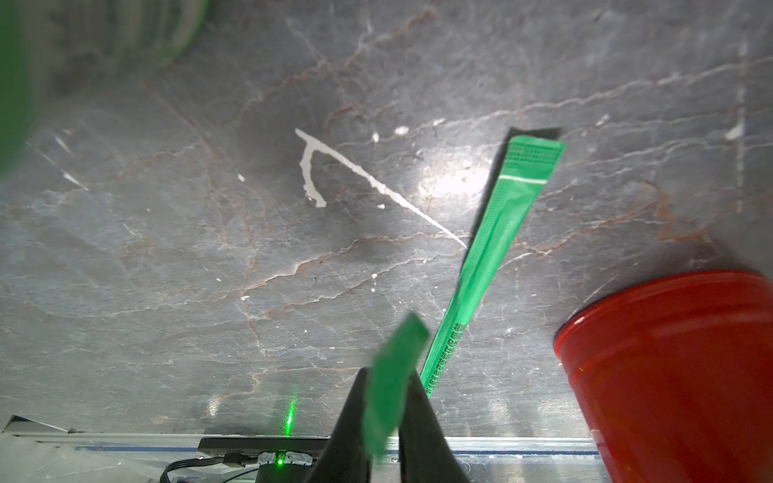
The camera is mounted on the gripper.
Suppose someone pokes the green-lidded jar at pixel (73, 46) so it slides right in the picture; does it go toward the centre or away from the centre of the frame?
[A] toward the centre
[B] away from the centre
A
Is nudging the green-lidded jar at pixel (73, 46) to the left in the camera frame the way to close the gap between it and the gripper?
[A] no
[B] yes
A
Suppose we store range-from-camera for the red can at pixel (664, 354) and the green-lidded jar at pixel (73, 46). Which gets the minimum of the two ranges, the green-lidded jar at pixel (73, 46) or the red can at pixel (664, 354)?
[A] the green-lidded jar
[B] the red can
A
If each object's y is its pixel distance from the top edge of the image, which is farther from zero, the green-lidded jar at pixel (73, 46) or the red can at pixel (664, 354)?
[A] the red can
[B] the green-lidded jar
A
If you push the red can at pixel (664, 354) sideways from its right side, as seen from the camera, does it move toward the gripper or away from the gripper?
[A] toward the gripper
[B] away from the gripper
A
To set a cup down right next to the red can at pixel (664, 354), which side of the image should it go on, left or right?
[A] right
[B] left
A
